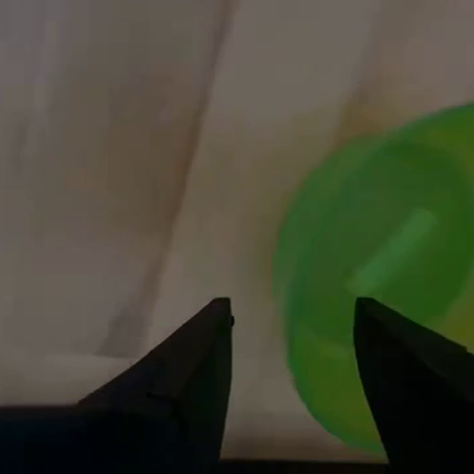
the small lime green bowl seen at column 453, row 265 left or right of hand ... right
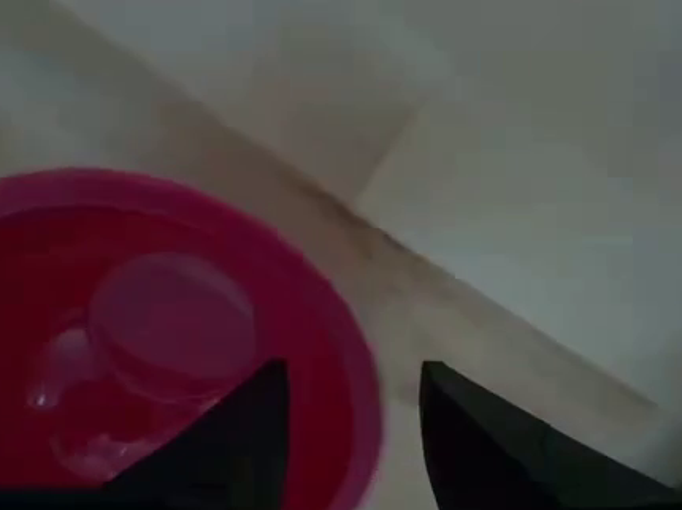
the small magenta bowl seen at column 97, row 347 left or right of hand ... left
